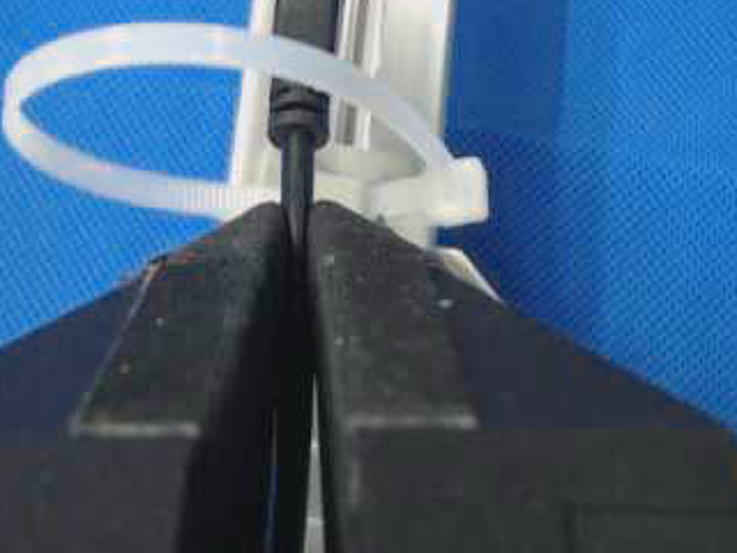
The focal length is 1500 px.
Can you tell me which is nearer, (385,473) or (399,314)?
(385,473)

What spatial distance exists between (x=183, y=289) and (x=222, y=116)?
121 mm

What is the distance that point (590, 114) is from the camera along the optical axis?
243 mm

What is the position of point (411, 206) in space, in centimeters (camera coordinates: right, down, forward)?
(0.6, -0.9, 19.4)

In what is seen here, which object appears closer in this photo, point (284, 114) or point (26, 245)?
point (284, 114)

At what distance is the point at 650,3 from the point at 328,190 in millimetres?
85

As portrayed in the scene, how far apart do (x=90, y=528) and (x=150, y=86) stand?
169 millimetres

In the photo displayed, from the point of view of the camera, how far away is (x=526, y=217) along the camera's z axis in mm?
236

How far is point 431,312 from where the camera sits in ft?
0.359

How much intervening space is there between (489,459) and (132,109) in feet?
0.537

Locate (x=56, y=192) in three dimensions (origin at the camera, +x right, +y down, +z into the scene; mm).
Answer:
(-48, -13, 229)

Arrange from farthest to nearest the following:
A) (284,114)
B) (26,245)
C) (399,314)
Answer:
(26,245) > (284,114) > (399,314)

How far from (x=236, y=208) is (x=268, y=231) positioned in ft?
0.164

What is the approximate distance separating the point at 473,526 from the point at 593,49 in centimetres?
18.2

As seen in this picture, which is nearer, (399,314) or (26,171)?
(399,314)

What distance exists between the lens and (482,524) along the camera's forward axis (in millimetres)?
75

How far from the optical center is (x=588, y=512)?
0.248ft

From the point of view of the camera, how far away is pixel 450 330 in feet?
0.342

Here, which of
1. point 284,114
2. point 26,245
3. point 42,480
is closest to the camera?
point 42,480

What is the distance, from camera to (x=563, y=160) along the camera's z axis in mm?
240

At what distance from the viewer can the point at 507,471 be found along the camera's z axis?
79 millimetres

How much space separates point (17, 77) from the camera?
0.153 meters

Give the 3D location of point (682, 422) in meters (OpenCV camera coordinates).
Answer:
(0.017, 0.008, 0.084)
